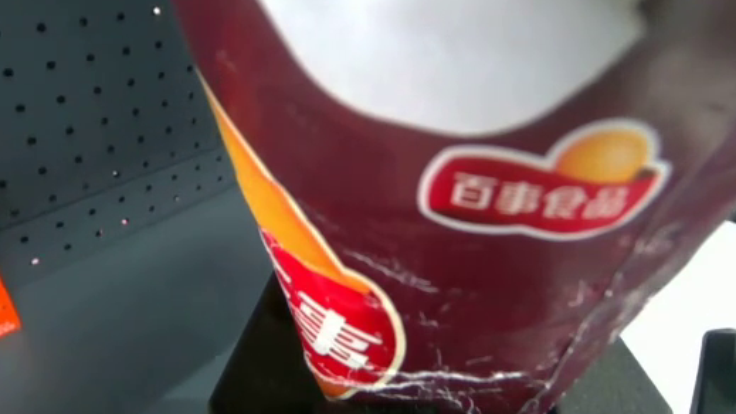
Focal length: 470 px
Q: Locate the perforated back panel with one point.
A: 48,90
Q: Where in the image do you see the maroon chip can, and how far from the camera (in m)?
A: 516,231, 0.040 meters
